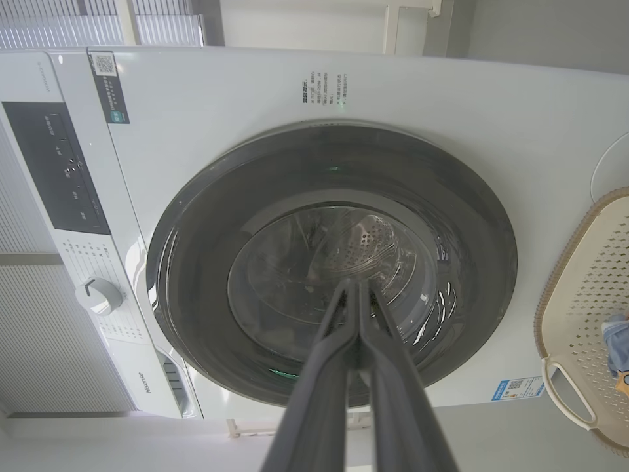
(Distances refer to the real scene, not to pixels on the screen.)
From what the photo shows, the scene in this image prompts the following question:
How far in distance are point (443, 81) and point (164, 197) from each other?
0.34m

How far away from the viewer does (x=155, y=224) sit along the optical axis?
41.8cm

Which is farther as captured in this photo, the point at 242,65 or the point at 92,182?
the point at 92,182

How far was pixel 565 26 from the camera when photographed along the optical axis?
59.4 cm

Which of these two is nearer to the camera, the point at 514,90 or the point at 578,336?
the point at 514,90

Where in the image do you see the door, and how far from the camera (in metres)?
(330, 262), 0.483 metres

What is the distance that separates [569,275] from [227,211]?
479 mm

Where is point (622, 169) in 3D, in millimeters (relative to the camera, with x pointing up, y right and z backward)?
(88, 396, -377)

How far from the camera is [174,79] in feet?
1.12

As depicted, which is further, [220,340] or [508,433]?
[508,433]

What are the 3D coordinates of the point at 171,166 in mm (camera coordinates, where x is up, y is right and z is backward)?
(76, -158, -384)

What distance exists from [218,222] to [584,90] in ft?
1.44

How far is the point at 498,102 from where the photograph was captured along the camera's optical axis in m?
0.34

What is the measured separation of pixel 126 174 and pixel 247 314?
23.8 cm

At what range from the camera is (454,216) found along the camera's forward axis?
36.3cm

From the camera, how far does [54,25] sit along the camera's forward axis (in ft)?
3.46

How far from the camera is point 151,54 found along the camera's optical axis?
332mm

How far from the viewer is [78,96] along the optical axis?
0.35 m
